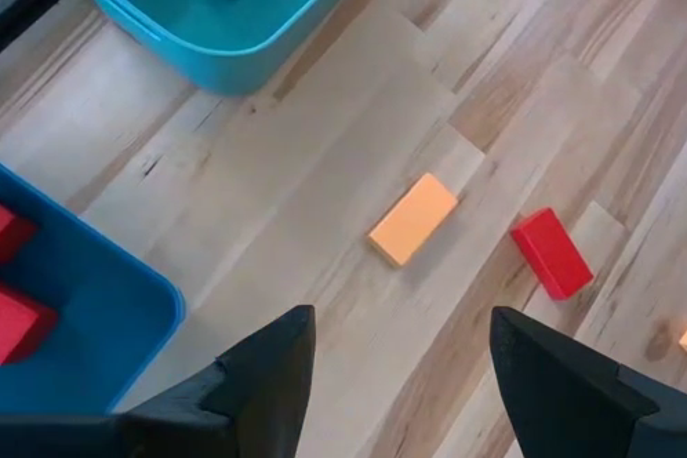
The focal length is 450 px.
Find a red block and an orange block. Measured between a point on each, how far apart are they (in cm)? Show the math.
Red block: at (558, 265), depth ≈ 31.0 cm
Orange block: at (411, 221), depth ≈ 29.0 cm
Offset in the image plane ≈ 10.8 cm
Depth offset = 31.0 − 29.0 = 2.0 cm
Straight-line distance = √(offset in the image plane² + depth offset²) = √(10.8² + 2.0²) = 11.0 cm
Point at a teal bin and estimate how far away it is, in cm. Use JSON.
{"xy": [226, 39], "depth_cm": 28.7}
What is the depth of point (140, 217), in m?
0.267
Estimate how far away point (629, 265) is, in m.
0.339
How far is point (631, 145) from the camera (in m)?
0.352
